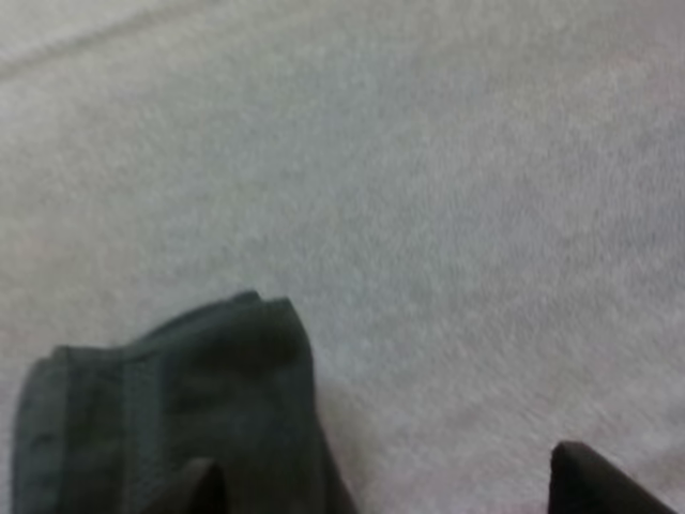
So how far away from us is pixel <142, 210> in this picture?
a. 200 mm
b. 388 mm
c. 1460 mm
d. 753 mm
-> b.
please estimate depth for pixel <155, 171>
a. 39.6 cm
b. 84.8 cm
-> a.
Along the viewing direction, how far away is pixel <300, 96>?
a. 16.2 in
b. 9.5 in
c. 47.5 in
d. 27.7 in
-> a.
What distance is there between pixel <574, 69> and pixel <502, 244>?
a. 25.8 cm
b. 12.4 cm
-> b.
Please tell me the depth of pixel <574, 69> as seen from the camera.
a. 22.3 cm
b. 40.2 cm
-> b.
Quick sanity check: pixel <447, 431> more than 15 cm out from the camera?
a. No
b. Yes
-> b.
